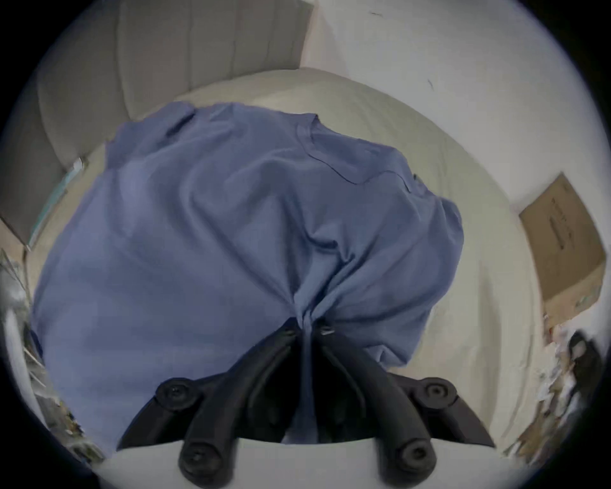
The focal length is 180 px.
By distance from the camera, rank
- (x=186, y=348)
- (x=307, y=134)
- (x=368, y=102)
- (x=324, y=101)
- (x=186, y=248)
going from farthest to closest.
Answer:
1. (x=368, y=102)
2. (x=324, y=101)
3. (x=307, y=134)
4. (x=186, y=248)
5. (x=186, y=348)

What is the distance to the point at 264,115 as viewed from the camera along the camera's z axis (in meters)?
0.183

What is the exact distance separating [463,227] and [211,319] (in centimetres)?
32.2

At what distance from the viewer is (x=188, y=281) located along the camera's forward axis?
0.320 feet

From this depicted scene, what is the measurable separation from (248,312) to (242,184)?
0.097 m

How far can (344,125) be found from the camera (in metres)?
0.240

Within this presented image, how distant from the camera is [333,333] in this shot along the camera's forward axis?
85 mm

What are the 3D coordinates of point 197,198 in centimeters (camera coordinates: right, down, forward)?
(-8.3, -3.6, 12.0)

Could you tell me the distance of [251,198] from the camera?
132mm

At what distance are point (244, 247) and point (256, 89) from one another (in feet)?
1.175

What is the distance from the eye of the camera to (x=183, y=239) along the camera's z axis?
105 millimetres

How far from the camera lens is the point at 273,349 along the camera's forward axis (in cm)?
7.3

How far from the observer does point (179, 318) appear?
8.8 cm

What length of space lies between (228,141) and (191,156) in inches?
1.69

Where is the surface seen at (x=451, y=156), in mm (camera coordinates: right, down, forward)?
(423, -258, 371)

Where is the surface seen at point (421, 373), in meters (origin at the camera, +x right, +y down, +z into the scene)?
(0.092, 0.102, 0.101)

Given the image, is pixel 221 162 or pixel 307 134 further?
pixel 307 134

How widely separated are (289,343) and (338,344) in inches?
0.92

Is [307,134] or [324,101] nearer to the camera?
[307,134]

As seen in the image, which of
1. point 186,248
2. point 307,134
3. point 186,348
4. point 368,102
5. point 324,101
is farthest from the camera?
point 368,102

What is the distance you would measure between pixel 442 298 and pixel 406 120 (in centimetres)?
51.3

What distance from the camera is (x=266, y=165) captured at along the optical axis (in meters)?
0.144

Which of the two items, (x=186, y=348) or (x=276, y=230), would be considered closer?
(x=186, y=348)
